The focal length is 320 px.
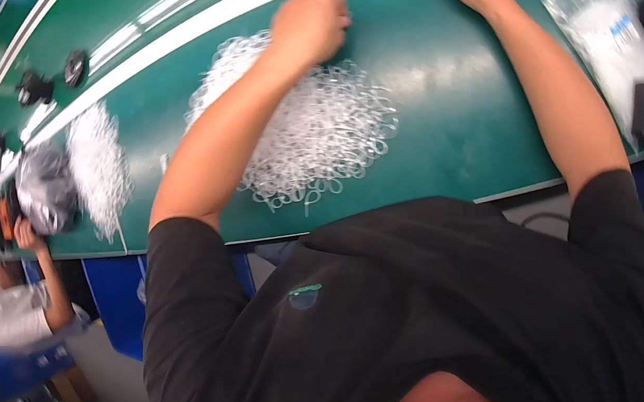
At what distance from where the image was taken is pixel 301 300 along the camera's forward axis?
0.863 feet

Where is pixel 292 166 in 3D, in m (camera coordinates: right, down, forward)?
(-0.039, -0.046, 0.426)

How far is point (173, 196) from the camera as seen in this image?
31.7 centimetres

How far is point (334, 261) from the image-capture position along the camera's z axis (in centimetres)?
32.2

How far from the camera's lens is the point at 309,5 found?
0.308 m

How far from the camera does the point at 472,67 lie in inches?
13.73

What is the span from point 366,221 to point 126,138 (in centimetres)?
49.4

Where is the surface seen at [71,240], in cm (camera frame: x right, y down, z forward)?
(-69.0, 13.0, 69.0)

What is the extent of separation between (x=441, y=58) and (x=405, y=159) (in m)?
0.139

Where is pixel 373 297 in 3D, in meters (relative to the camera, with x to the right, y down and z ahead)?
(0.042, 0.079, 0.252)

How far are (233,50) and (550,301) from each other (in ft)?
1.587

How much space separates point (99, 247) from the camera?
0.645 meters

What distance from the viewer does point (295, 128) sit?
40.7 cm

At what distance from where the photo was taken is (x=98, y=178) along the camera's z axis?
1.860ft

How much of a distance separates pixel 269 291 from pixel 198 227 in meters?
0.102

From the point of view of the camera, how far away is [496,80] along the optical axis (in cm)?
34.5
